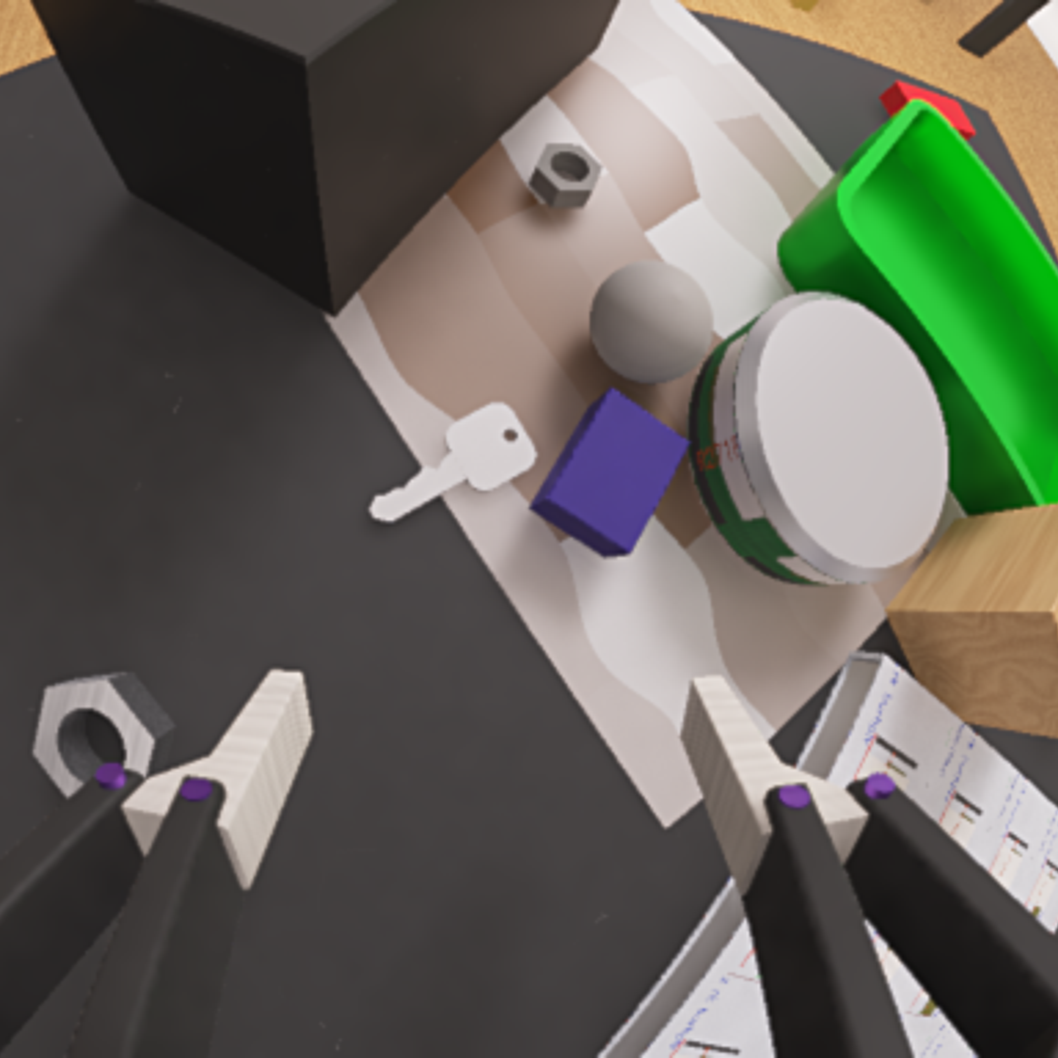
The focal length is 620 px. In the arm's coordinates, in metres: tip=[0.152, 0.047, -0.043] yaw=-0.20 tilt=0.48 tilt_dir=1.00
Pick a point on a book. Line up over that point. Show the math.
Book: pixel (935, 772)
Where the gripper would land: (462, 676)
Offset right in the image: about 0.161 m
Offset up in the image: about -0.043 m
Image right, in the arm's axes = (cos(yaw), sin(yaw)) = (cos(-0.20), sin(-0.20)) = (0.980, -0.199)
Image up, in the arm's axes = (-sin(yaw), cos(yaw)) = (0.199, 0.980)
Move = offset right * image right + offset up * image up = 0.161 * (0.980, -0.199) + (-0.043) * (0.199, 0.980) = (0.149, -0.074) m
Target = tip + move = (0.152, 0.047) + (0.149, -0.074) = (0.301, -0.027) m
Distance to move = sqrt(0.149^2 + (-0.074)^2) = 0.166 m
Lined up to begin with (within 0.02 m)? 0.166 >= 0.02, so no
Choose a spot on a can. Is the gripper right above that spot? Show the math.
Can: pixel (819, 444)
Where the gripper would land: (462, 676)
Offset right in the image: about 0.087 m
Offset up in the image: about 0.059 m
Image right, in the arm's axes = (cos(yaw), sin(yaw)) = (cos(-0.20), sin(-0.20)) = (0.980, -0.199)
Image up, in the arm's axes = (-sin(yaw), cos(yaw)) = (0.199, 0.980)
Move = offset right * image right + offset up * image up = 0.087 * (0.980, -0.199) + 0.059 * (0.199, 0.980) = (0.097, 0.041) m
Target = tip + move = (0.152, 0.047) + (0.097, 0.041) = (0.249, 0.088) m
Distance to move = sqrt(0.097^2 + 0.041^2) = 0.105 m
Lined up (within 0.02 m)? 0.105 >= 0.02, so no
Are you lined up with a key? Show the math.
Key: pixel (467, 461)
Where the gripper would land: (462, 676)
Offset right in the image: about 0.000 m
Offset up in the image: about 0.056 m
Image right, in the arm's axes = (cos(yaw), sin(yaw)) = (cos(-0.20), sin(-0.20)) = (0.980, -0.199)
Image up, in the arm's axes = (-sin(yaw), cos(yaw)) = (0.199, 0.980)
Move = offset right * image right + offset up * image up = 0.000 * (0.980, -0.199) + 0.056 * (0.199, 0.980) = (0.011, 0.055) m
Target = tip + move = (0.152, 0.047) + (0.011, 0.055) = (0.163, 0.102) m
Distance to move = sqrt(0.011^2 + 0.055^2) = 0.056 m
Lined up (within 0.02 m)? 0.056 >= 0.02, so no
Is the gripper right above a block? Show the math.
Block: pixel (610, 475)
Where the gripper would land: (462, 676)
Offset right in the image: about 0.033 m
Offset up in the image: about 0.050 m
Image right, in the arm's axes = (cos(yaw), sin(yaw)) = (cos(-0.20), sin(-0.20)) = (0.980, -0.199)
Image up, in the arm's axes = (-sin(yaw), cos(yaw)) = (0.199, 0.980)
Move = offset right * image right + offset up * image up = 0.033 * (0.980, -0.199) + 0.050 * (0.199, 0.980) = (0.042, 0.042) m
Target = tip + move = (0.152, 0.047) + (0.042, 0.042) = (0.194, 0.089) m
Distance to move = sqrt(0.042^2 + 0.042^2) = 0.059 m
Lined up (within 0.02 m)? 0.059 >= 0.02, so no
